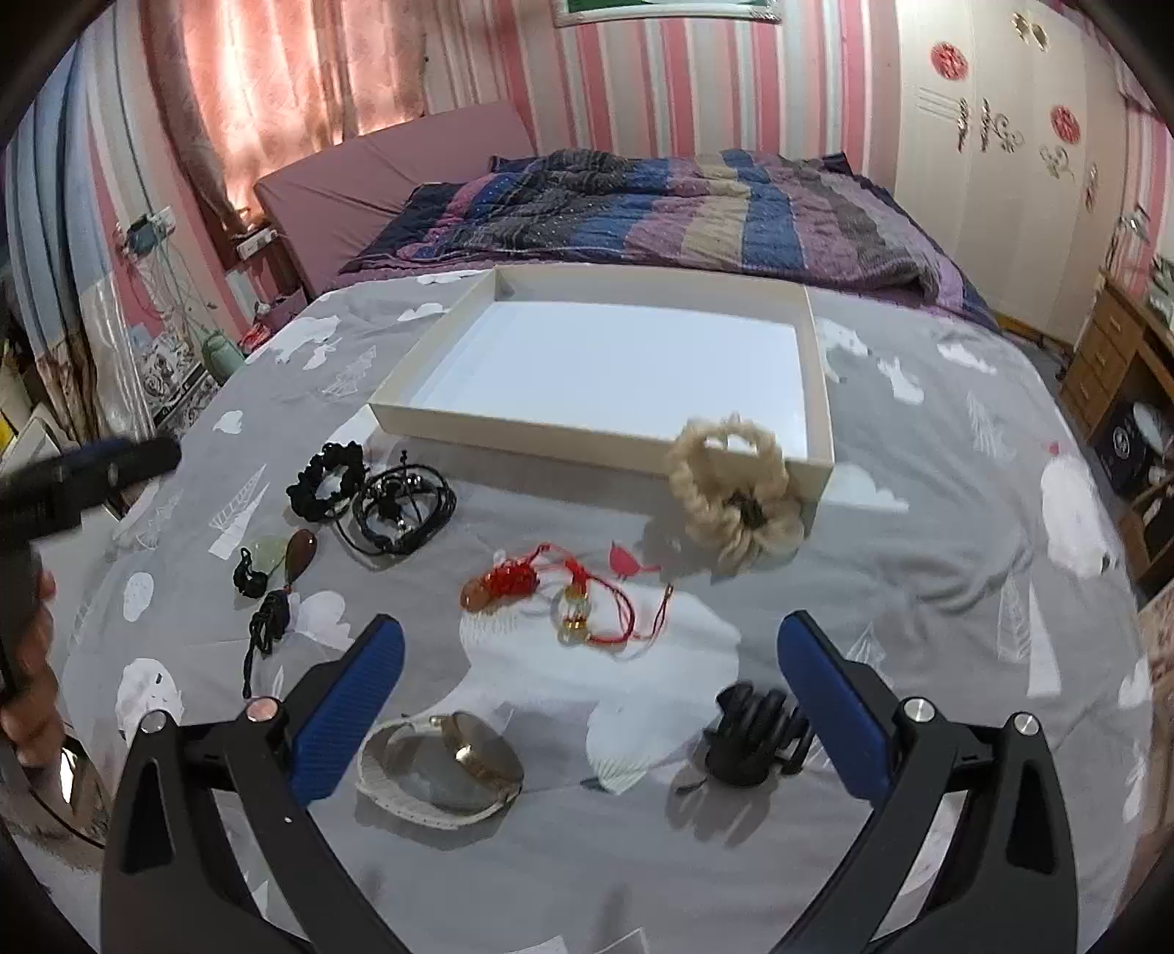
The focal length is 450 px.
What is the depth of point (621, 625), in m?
0.222
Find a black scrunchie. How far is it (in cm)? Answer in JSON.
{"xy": [315, 508], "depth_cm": 28.5}
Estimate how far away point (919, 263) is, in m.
0.803
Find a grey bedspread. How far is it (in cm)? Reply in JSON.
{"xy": [960, 561], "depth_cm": 20.8}
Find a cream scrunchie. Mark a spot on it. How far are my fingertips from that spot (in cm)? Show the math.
Where the fingertips would meet: at (591, 606), depth ~ 12.9 cm
Cream scrunchie: at (727, 514), depth ~ 23.4 cm
Ahead = object depth - fingertip depth = 23.4 - 12.9 = 10.5 cm
Right of the fingertips ~ 7.3 cm
Down from the fingertips ~ -1.9 cm
Distance = sqrt(ahead**2 + right**2 + down**2) = sqrt(10.5**2 + 7.3**2 + (-1.9)**2) = 12.9 cm
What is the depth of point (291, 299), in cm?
126.4
